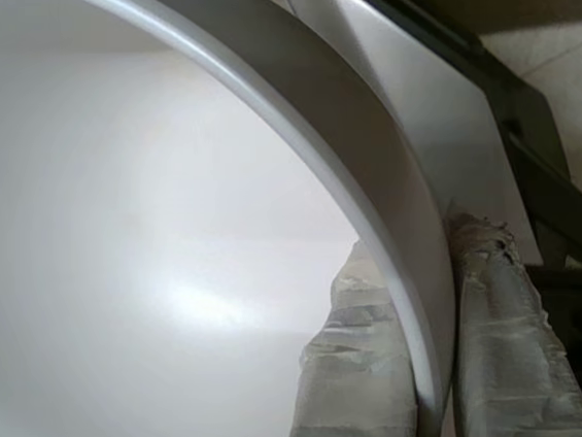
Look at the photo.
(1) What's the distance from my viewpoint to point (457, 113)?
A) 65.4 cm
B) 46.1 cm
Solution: B
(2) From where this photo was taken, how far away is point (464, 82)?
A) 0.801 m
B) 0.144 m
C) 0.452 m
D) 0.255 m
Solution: C
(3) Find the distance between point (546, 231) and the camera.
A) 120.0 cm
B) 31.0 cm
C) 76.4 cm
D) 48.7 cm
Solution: D
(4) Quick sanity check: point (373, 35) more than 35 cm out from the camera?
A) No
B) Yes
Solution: B
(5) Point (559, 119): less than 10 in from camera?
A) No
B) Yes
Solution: A
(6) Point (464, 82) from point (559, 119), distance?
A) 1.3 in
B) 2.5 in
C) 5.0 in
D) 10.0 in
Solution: D
